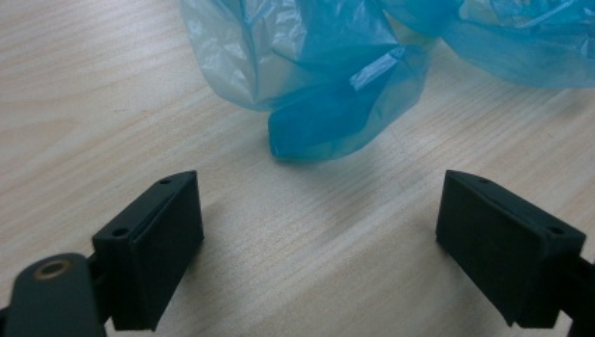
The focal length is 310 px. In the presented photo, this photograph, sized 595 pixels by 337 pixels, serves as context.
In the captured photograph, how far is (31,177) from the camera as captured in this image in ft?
0.426

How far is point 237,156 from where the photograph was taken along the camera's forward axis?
0.460 feet

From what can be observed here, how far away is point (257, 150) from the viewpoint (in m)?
0.142

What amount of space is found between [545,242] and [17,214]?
17.5 centimetres

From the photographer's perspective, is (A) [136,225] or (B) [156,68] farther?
(B) [156,68]

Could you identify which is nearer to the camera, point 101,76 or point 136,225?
point 136,225

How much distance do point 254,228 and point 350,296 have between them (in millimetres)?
46

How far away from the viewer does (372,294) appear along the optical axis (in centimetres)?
11.5

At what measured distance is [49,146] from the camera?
0.137 metres

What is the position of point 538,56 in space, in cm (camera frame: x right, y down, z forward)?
(12.8, -5.9, 16.0)

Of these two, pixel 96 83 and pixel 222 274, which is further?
pixel 96 83

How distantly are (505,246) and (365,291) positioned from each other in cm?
5.6

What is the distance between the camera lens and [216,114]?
150 millimetres

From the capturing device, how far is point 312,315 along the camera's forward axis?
0.111 m

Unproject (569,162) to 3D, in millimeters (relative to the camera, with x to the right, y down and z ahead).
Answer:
(130, -3, 144)

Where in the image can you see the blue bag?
(330, 90)

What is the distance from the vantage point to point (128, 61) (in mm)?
163

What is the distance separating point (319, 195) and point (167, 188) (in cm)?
6.7
